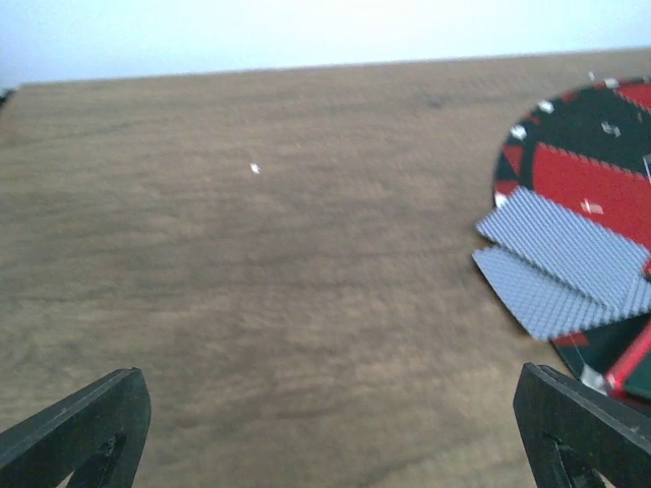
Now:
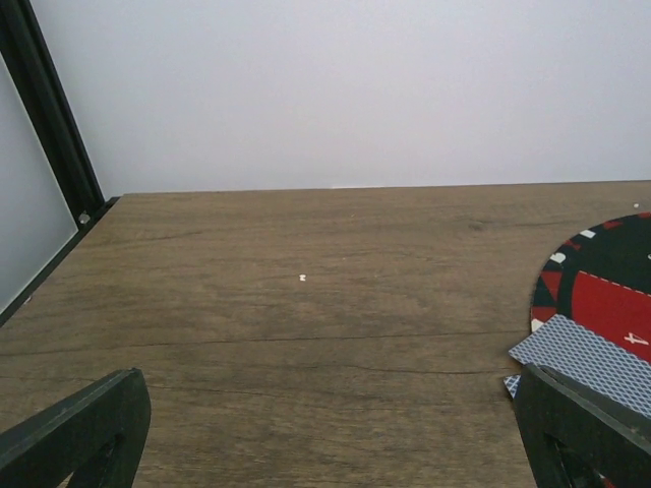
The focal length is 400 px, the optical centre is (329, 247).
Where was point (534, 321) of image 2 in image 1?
[498, 196]
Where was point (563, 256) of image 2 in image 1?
[522, 129]
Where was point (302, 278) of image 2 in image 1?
[254, 168]
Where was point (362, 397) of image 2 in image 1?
[333, 284]
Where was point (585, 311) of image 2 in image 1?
[545, 183]
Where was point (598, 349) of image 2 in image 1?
[560, 220]
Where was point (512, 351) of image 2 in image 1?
[479, 227]
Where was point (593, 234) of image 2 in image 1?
[550, 105]
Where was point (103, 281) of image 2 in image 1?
[17, 188]
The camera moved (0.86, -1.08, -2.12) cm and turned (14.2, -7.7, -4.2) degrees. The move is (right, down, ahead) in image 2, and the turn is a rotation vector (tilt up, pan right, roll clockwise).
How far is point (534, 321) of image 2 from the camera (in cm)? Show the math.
Match in image 1: (498, 196)
Lens distortion: small
With the camera's turn undone = (498, 196) rotated by (-14.2, 7.7, 4.2) degrees = (566, 311)
Shift in x = 566 - 534 = 32 px
Pixels from centre = 566 - 329 = 237 px
Depth = (focal length · move right - pixels from centre · move ahead) / shift = (400 · 0.86 - 237 · (-2.12)) / 32 = (344 - (-502.44)) / 32 = 846.44 / 32 = 26.5 cm
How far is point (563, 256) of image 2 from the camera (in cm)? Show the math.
Match in image 1: (522, 129)
Lens distortion: small
With the camera's turn undone = (522, 129) rotated by (-14.2, 7.7, 4.2) degrees = (589, 243)
Shift in x = 589 - 563 = 26 px
Pixels from centre = 589 - 329 = 260 px
Depth = (focal length · move right - pixels from centre · move ahead) / shift = (400 · 0.86 - 260 · (-2.12)) / 26 = (344 - (-551.2)) / 26 = 895.2 / 26 = 34.4 cm
